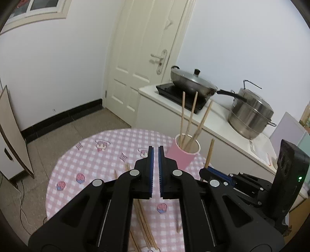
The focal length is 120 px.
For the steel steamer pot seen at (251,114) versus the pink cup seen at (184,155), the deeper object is the steel steamer pot.
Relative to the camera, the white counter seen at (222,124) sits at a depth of 594 mm.
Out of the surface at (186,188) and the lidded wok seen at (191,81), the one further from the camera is the lidded wok seen at (191,81).
